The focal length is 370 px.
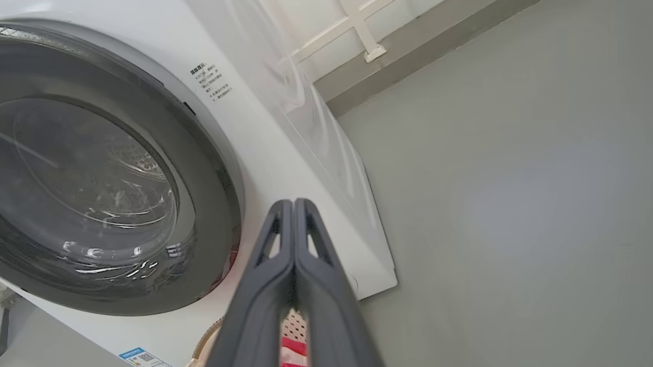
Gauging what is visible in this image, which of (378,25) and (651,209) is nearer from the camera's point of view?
(651,209)

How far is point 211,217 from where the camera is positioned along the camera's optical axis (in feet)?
1.624

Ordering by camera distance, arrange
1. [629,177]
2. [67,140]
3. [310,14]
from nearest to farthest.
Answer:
[67,140] < [629,177] < [310,14]

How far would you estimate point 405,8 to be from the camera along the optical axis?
1.448 m

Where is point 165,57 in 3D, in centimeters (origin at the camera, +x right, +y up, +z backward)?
(-19.5, 15.2, -41.6)

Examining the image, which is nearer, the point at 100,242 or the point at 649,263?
the point at 649,263

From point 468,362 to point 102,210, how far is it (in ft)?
2.059

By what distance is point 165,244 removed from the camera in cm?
56.9

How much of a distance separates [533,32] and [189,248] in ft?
3.632

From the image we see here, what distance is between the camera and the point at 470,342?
574 mm

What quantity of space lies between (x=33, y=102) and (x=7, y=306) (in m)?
2.072

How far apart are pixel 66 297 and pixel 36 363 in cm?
107.3

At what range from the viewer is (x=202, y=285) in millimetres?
574

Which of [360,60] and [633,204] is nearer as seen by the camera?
[633,204]

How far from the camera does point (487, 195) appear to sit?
0.760m

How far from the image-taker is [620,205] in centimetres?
61.1

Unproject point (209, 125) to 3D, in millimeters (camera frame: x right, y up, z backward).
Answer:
(-150, 74, -447)

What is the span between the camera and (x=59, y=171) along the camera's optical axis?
526mm

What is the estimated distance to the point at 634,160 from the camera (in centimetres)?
65.3

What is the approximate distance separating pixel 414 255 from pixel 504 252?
0.158 m

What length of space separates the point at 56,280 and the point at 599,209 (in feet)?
2.975

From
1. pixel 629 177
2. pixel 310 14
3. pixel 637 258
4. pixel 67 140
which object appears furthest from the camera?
pixel 310 14

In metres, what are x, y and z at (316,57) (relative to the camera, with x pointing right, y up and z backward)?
(-0.046, 0.509, -1.474)
